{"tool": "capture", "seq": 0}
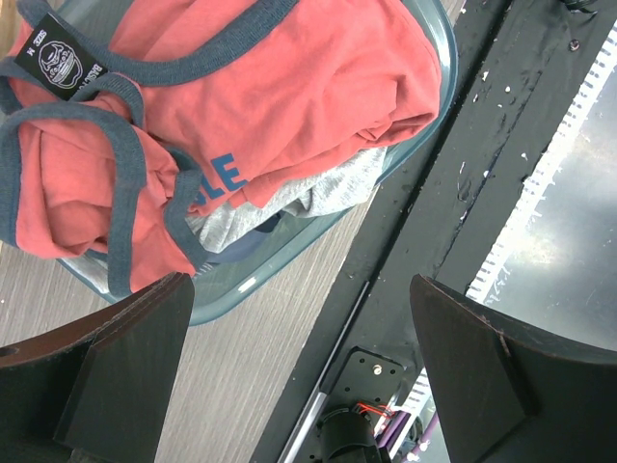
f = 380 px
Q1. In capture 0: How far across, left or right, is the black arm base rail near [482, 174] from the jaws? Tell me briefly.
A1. 0.189 m right, roughly.

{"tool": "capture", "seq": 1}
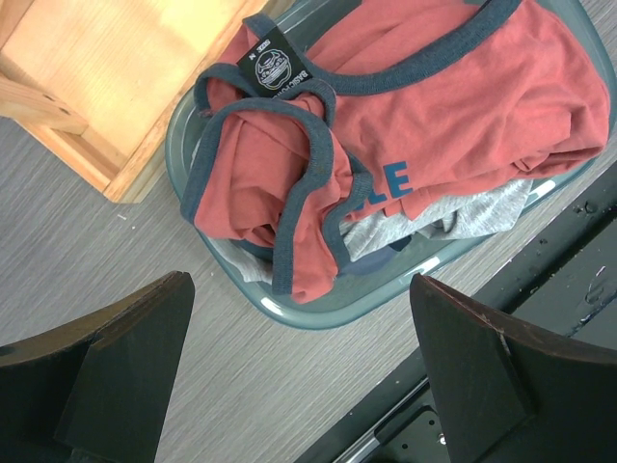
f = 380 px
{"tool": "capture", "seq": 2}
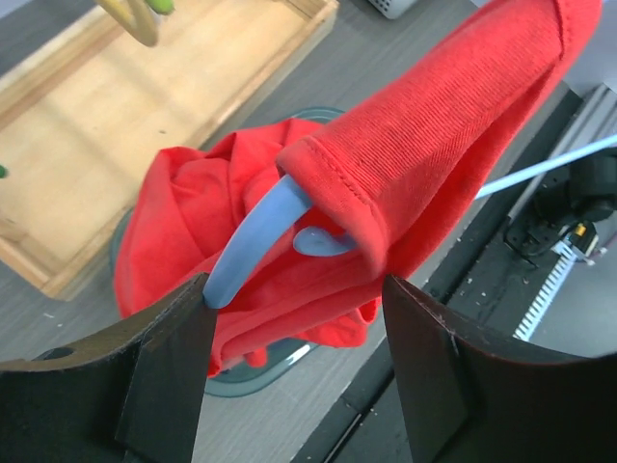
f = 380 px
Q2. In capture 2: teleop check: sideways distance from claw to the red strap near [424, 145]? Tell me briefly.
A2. Something like 0.038 m right.

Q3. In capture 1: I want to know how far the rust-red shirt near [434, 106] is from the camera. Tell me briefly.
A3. About 0.256 m.

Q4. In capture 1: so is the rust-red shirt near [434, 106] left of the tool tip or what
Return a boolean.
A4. False

